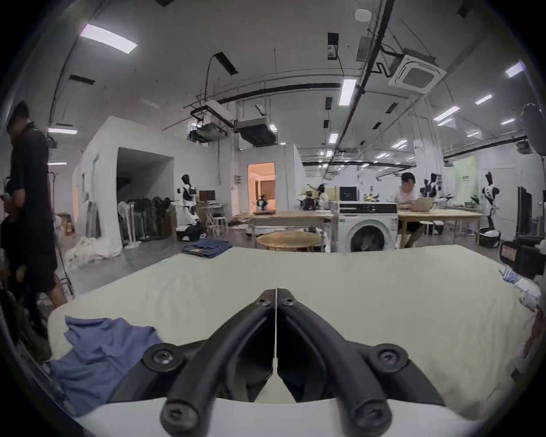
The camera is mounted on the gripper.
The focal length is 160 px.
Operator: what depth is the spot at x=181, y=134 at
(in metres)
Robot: 4.961 metres
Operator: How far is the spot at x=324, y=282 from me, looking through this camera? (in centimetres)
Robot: 56.1 centimetres
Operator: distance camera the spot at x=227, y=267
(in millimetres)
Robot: 716 millimetres
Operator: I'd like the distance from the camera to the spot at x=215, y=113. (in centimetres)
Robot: 391.8 centimetres
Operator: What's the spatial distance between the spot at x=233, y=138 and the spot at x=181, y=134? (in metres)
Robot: 2.120 metres
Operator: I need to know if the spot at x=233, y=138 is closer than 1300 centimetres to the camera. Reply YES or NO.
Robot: YES
